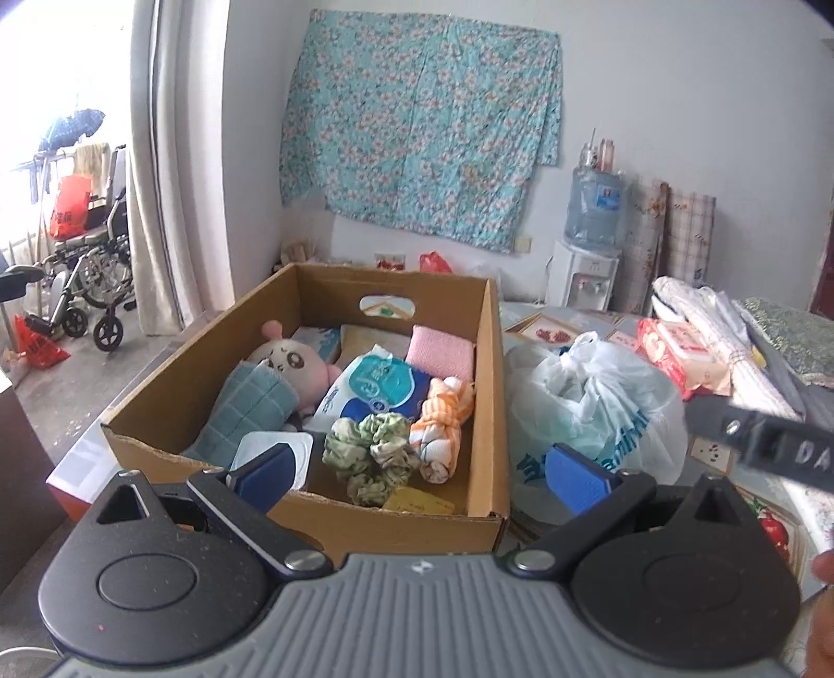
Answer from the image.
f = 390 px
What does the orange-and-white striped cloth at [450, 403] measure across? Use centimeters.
~4.6 cm.
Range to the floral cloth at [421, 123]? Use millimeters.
~1661 mm.
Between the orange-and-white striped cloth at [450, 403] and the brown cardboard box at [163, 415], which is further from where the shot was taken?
The orange-and-white striped cloth.
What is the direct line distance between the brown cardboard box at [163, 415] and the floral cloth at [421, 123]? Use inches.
~72.0 in.
